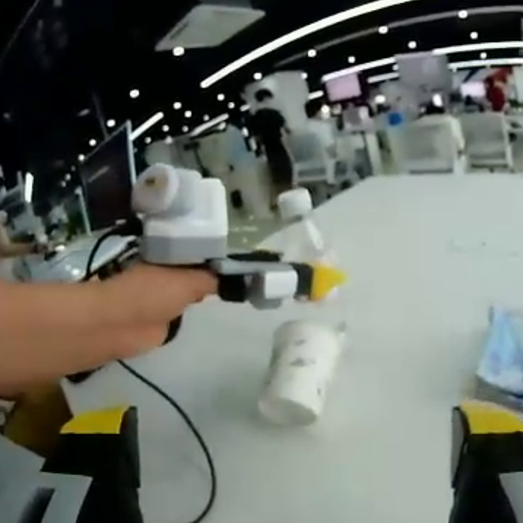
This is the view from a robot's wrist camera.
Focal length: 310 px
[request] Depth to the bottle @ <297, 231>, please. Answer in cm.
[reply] 31.3 cm
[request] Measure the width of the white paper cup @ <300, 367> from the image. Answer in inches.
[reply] 2.2 in
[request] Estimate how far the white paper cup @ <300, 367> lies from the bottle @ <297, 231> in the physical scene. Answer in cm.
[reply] 13.5 cm
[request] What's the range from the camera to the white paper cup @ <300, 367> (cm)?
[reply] 25.6 cm
